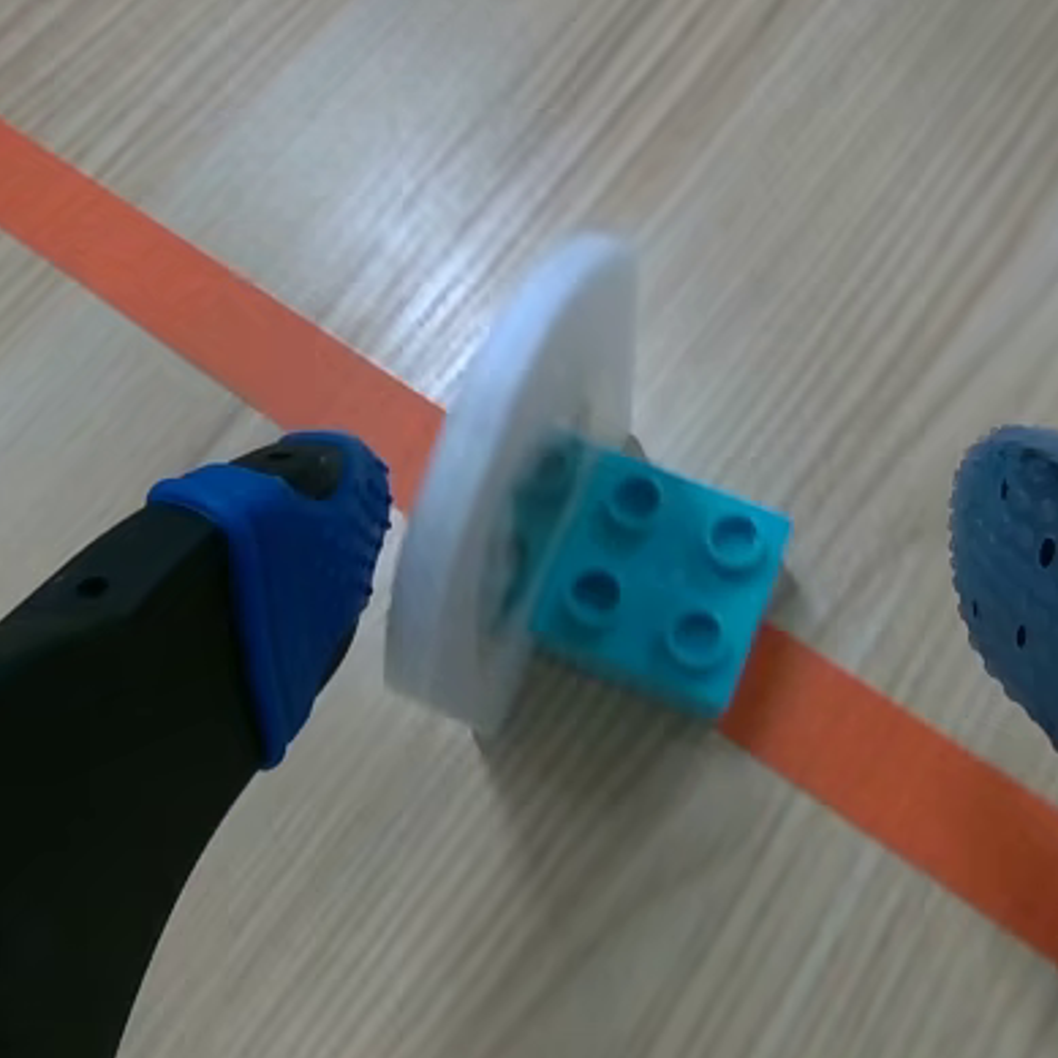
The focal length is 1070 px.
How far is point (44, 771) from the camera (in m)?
0.078
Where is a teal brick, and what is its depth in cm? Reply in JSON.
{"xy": [662, 577], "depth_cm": 16.9}
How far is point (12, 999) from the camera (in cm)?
7.7
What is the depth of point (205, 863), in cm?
18.2
